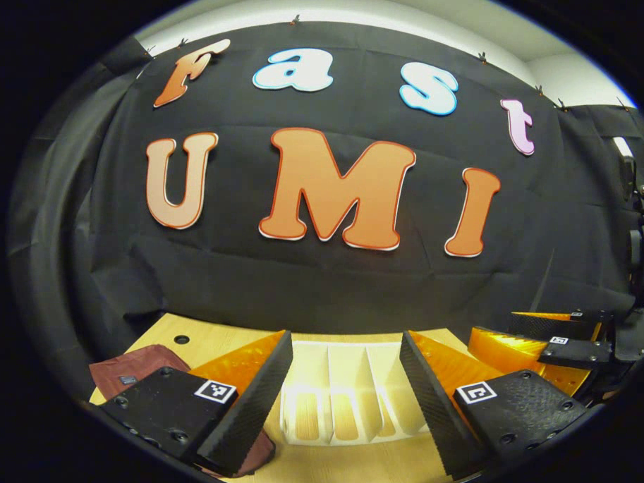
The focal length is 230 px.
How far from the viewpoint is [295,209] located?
1.861 ft

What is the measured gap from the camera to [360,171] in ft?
1.772

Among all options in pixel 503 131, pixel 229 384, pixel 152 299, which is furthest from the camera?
pixel 152 299

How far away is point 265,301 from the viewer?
26.82 inches

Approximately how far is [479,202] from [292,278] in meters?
0.640

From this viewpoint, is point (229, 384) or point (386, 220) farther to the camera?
point (386, 220)

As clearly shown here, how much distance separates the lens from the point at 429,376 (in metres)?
0.080

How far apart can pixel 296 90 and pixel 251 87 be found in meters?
0.131

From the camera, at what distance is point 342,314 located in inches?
28.18

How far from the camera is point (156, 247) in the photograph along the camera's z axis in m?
0.610

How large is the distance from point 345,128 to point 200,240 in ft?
1.745

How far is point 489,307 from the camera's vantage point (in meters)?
0.755

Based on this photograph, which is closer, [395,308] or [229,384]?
[229,384]

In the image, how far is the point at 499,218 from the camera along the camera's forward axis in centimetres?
60.3

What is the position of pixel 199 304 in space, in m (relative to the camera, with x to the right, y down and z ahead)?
(-0.440, 0.249, 0.687)

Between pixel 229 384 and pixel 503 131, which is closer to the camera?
pixel 229 384

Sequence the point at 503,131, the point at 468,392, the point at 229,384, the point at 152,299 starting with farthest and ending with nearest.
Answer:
the point at 152,299, the point at 503,131, the point at 229,384, the point at 468,392

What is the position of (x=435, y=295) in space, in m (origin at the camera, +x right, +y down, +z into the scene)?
(0.396, 0.216, 0.698)

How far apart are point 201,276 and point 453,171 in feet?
2.796

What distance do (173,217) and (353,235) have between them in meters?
0.544

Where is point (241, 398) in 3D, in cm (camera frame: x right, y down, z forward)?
(-3.5, 7.2, 6.6)

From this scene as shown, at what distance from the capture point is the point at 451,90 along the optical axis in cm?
45.2

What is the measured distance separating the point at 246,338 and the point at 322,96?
854mm
